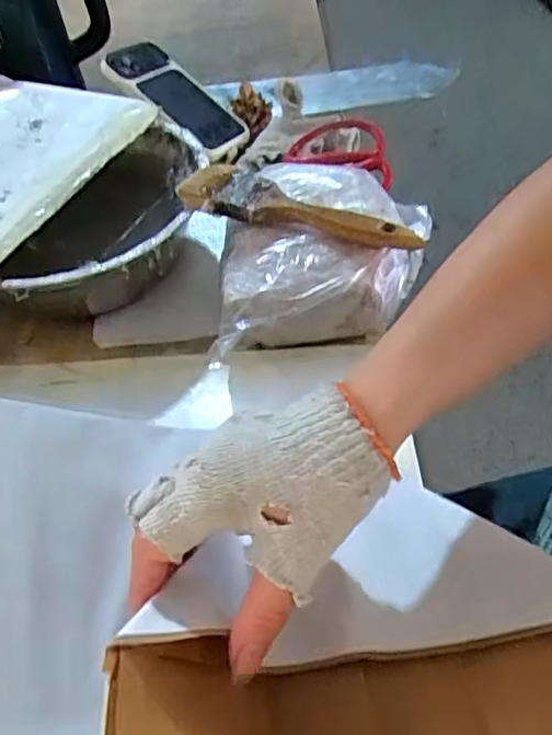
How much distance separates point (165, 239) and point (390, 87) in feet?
1.300

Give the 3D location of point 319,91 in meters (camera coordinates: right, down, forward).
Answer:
(0.047, -0.300, 0.695)

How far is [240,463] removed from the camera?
0.899ft

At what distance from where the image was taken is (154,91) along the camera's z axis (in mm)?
599

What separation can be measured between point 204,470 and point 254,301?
0.601ft

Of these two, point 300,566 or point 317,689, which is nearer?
point 300,566

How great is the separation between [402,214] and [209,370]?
20.1cm

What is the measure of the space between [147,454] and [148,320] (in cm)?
16.1

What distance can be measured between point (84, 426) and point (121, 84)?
0.385m

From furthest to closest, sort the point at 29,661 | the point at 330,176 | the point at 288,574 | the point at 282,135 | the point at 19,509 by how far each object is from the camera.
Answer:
the point at 282,135, the point at 330,176, the point at 19,509, the point at 29,661, the point at 288,574

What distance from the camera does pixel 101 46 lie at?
0.716 metres

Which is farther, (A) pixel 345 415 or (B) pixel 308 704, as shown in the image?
(B) pixel 308 704

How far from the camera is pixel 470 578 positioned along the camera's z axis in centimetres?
33.5

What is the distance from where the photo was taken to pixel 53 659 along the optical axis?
0.304 meters

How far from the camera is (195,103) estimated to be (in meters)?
0.616

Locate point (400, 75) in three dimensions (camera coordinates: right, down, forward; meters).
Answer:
(0.143, -0.337, 0.738)

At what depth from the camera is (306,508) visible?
0.876 feet

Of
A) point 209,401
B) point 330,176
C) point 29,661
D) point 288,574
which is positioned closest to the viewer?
point 288,574

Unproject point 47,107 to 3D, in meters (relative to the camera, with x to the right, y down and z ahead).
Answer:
(-0.199, -0.227, 0.559)

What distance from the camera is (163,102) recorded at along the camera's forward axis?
1.943 ft

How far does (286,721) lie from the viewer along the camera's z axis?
30.0cm

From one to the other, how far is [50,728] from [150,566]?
84 millimetres

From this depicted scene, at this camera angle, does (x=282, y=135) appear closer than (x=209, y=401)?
No
